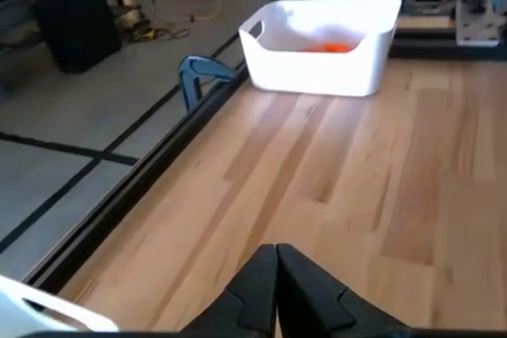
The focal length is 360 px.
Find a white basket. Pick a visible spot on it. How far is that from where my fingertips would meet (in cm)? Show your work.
Where the fingertips would meet: at (278, 261), depth ~ 11.0 cm
White basket: at (301, 23), depth ~ 55.2 cm
Ahead = object depth - fingertip depth = 55.2 - 11.0 = 44.2 cm
Right of the fingertips ~ 7.6 cm
Down from the fingertips ~ -29.5 cm
Straight-line distance = sqrt(ahead**2 + right**2 + down**2) = sqrt(44.2**2 + 7.6**2 + (-29.5)**2) = 53.7 cm
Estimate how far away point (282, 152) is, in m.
0.393
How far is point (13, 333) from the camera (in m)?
0.237
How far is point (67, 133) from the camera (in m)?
2.330
